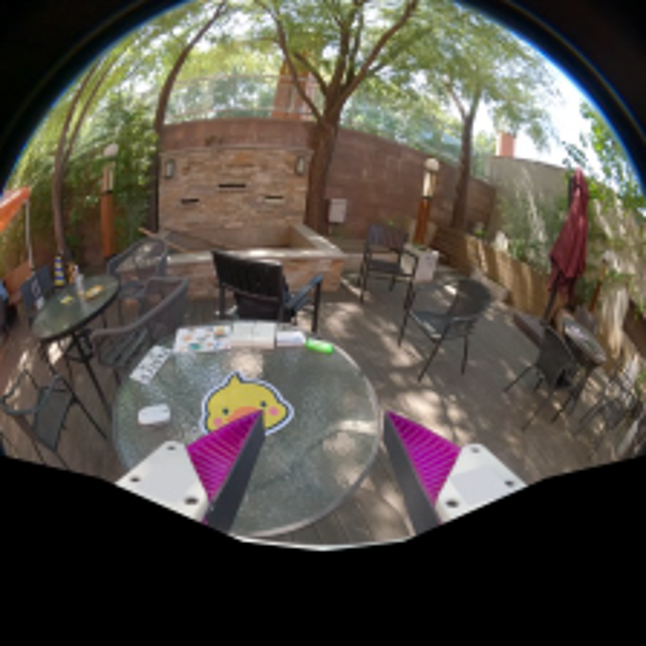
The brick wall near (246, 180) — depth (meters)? 3.59
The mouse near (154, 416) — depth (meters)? 0.50
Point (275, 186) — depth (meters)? 3.80
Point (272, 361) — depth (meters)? 0.79
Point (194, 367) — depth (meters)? 0.71
